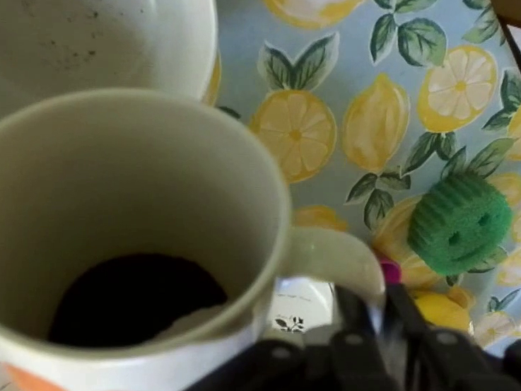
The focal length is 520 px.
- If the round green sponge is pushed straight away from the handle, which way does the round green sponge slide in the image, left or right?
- Right.
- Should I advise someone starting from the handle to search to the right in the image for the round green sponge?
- Yes.
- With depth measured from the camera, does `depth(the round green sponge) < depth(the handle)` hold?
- No.
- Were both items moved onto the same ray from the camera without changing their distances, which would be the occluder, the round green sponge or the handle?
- The handle.
